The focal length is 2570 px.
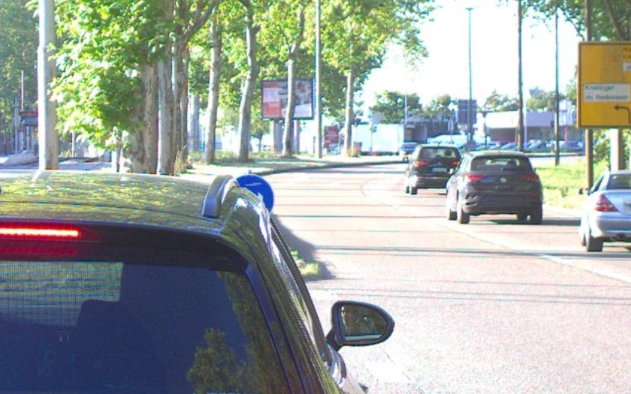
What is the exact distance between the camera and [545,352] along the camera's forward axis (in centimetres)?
1947

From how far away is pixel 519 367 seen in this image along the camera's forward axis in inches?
712

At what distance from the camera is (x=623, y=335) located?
21.3m

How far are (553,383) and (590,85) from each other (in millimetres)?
51476

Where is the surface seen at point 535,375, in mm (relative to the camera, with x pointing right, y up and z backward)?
(1490, -1200, -17497)

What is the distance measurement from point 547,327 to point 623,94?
151 ft

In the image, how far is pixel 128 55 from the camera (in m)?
40.6

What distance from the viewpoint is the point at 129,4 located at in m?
41.2

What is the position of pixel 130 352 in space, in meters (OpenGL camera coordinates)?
(-0.35, -0.29, -4.82)

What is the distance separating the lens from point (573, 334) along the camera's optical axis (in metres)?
21.2

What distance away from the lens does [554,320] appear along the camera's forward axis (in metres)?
23.1

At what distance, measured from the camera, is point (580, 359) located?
741 inches

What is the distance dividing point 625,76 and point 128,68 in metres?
29.2

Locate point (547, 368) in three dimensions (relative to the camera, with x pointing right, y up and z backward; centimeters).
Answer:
(162, -119, -1808)

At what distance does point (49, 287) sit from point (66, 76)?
37.9 metres

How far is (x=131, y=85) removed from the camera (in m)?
40.6
